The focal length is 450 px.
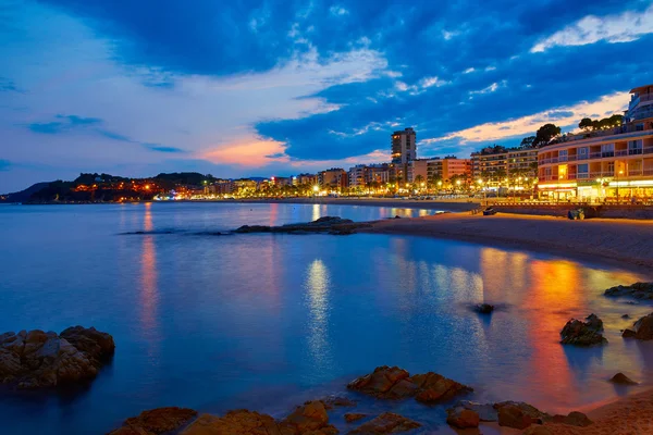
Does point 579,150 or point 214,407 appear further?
point 579,150

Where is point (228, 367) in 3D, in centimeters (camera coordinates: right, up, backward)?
(-237, -360, -1092)

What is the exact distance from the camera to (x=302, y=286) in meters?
21.3

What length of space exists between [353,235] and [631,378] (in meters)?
36.5

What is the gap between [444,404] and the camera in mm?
8039

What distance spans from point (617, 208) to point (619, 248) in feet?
50.4

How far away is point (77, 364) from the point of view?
10320 mm

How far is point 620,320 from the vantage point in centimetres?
1280

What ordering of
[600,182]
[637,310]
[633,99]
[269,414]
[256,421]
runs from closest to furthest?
[256,421], [269,414], [637,310], [600,182], [633,99]

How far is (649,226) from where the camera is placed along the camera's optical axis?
29.6m

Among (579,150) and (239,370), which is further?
(579,150)

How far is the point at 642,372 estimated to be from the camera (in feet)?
29.5

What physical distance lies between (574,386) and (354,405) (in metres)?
4.22

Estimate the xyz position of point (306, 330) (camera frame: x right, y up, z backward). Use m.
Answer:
(-0.62, -3.45, -13.93)

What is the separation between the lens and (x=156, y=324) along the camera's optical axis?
1517cm

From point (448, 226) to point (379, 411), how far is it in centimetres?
3722

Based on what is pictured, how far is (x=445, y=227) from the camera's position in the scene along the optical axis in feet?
141

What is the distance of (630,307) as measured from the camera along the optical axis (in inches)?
557

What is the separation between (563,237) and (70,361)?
2955 cm

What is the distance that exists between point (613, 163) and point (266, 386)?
51.4 metres

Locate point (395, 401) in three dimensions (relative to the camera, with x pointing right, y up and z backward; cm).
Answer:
(124, -332, -818)

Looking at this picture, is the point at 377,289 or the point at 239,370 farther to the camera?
the point at 377,289

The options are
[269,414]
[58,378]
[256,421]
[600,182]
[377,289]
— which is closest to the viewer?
[256,421]
